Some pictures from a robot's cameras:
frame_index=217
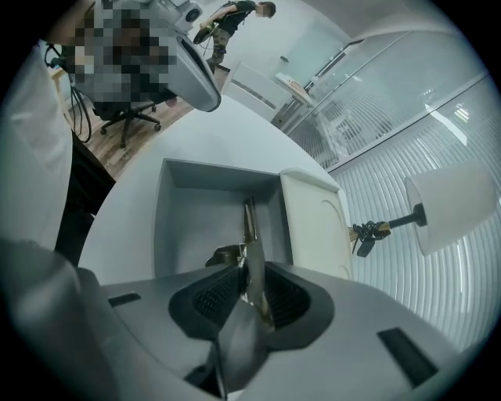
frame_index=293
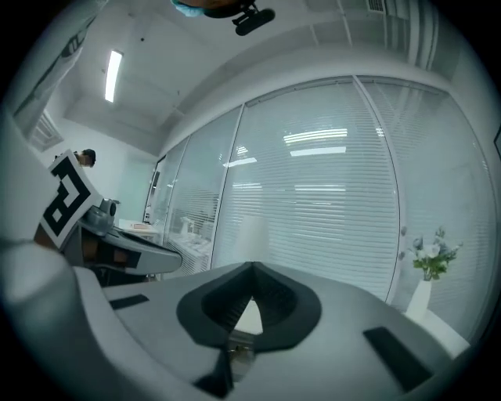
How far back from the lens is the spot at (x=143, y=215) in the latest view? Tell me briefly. 97.4 inches, roughly.
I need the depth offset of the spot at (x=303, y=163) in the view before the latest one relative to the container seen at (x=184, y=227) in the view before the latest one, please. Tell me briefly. 7.5 inches behind.
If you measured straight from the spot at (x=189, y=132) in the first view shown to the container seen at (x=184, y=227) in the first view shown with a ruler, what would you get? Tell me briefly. 6.7 inches or so.
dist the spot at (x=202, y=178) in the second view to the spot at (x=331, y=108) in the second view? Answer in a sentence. It's about 50.3 inches.
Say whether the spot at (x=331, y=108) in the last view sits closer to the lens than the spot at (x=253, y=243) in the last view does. no
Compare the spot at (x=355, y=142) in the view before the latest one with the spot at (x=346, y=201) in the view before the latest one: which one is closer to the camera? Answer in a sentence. The spot at (x=346, y=201) in the view before the latest one is closer.
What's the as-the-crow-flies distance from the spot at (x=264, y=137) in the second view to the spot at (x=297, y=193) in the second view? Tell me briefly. Roughly 20.8 inches.
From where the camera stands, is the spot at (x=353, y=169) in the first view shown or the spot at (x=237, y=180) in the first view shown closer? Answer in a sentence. It's the spot at (x=237, y=180) in the first view shown.
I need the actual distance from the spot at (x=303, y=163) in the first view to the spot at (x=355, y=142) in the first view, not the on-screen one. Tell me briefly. Estimated: 24.9 inches.
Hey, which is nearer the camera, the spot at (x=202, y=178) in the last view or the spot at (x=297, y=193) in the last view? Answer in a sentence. The closer one is the spot at (x=297, y=193) in the last view.
